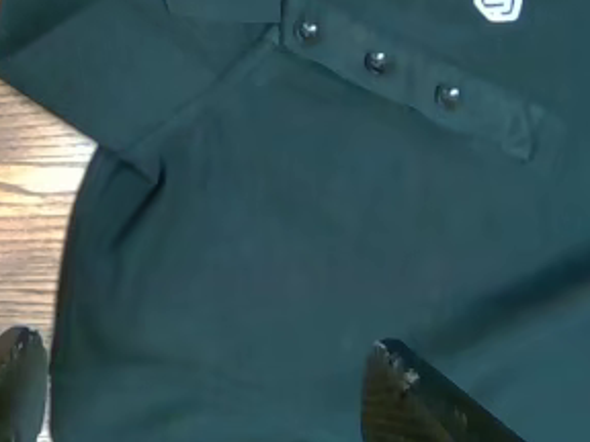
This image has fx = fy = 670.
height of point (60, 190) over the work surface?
about 0 millimetres
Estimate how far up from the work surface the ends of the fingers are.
about 208 millimetres
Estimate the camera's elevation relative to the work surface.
about 301 millimetres
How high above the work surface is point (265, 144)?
about 22 millimetres
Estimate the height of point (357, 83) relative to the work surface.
about 28 millimetres
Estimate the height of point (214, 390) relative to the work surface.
about 33 millimetres
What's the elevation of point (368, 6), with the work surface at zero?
about 23 millimetres
